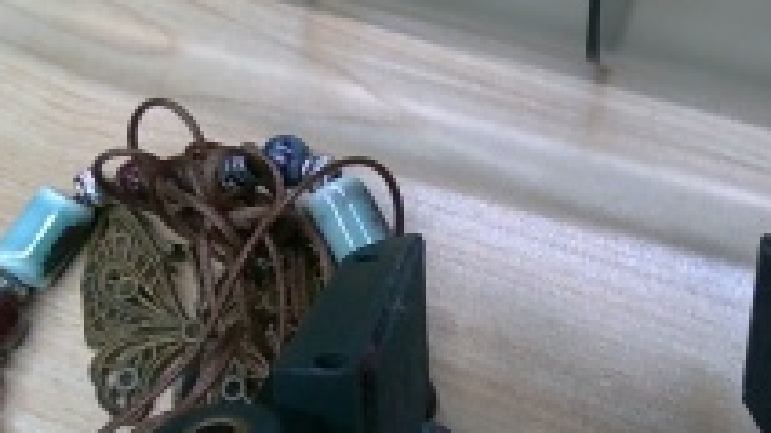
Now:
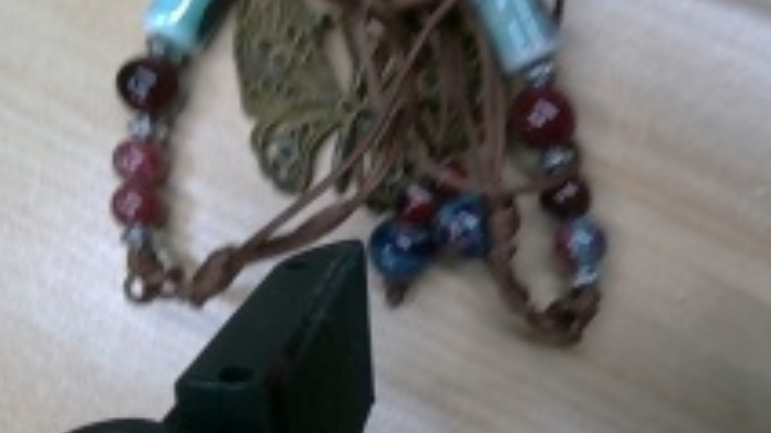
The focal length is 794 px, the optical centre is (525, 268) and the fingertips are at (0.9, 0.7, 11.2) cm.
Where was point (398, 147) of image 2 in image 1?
[237, 356]
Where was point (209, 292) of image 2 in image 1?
out of view
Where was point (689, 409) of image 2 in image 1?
out of view
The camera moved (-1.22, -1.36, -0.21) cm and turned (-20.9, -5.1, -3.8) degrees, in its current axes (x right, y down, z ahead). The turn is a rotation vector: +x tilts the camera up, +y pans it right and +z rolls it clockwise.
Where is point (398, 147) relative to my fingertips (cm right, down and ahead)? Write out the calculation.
In image 1: (237, 356)
Lens distortion: small
With the camera's turn undone = (237, 356) rotated by (20.9, 5.1, 3.8) degrees = (312, 46)
Shift in y = 46 - 147 = -101 px
Pixels from centre = 46 - 268 = -222 px
Depth = (focal length × move down - pixels from centre × move ahead) / shift = (794 × (-1.36) - (-222) × (-0.21)) / (-101) = (-1079.84 - 46.62) / (-101) = -1126.46 / (-101) = 11.2 cm
Right of the camera = (x - centre x) × depth / focal length = (398 - 525) × 11.2 / 794 = -1.8 cm
Down from the camera = (y - centre y) × depth / focal length = (147 - 268) × 11.2 / 794 = -1.7 cm
From the fingertips = (right, down, depth) - fingertips = (-1.8, -1.7, 11.2) - (0.9, 0.7, 11.2) = (-2.7, -2.4, 0.0) cm
Between the fingers? no
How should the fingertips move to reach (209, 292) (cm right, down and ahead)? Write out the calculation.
In image 1: out of view, so can't triangulate
Depth ≈ 12.1 cm
Right of the camera = (x - centre x) × depth / focal length = (209 - 525) × 12.1 / 794 = -4.8 cm
Down from the camera = (y - centre y) × depth / focal length = (292 - 268) × 12.1 / 794 = 0.4 cm
From the fingertips = (right, down, depth) - fingertips = (-4.8, 0.4, 12.1) - (0.9, 0.7, 11.2) = (-5.7, -0.3, 0.9) cm
Between the fingers? no
